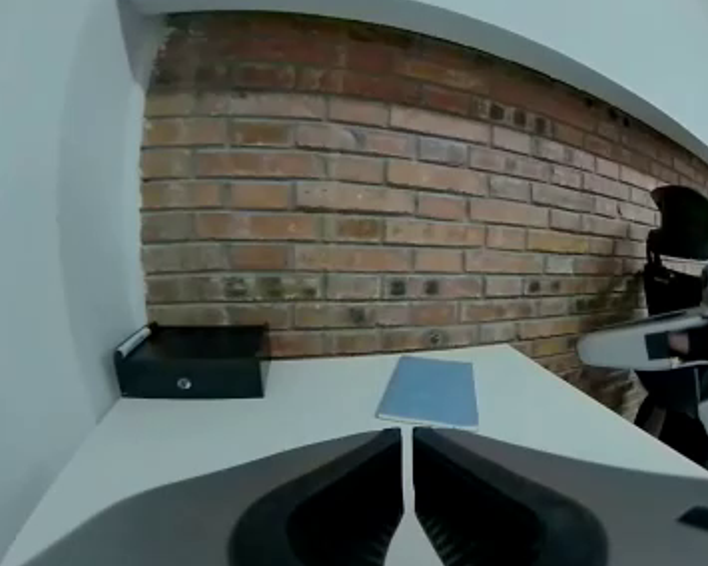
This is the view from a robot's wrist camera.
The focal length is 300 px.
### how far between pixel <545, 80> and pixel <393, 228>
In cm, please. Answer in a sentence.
Measured point to point, pixel <545, 80> and pixel <393, 228> are 56.8 cm apart.

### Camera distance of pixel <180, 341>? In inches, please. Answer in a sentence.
The z-distance from the camera to pixel <180, 341> is 19.9 in.

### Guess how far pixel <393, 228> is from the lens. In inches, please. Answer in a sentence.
From the lens, pixel <393, 228> is about 23.8 in away.

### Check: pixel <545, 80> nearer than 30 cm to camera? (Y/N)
N.

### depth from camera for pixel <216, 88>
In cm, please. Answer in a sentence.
Pixel <216, 88> is at a depth of 50.3 cm.

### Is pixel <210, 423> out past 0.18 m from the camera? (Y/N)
Y.

